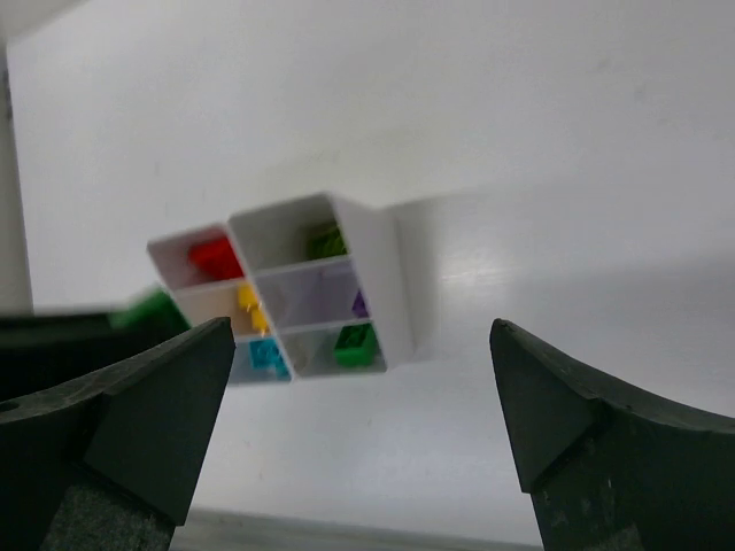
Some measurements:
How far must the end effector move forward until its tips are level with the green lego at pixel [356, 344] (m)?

0.138 m

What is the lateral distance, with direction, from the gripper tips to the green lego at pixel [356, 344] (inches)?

0.6 in to the left

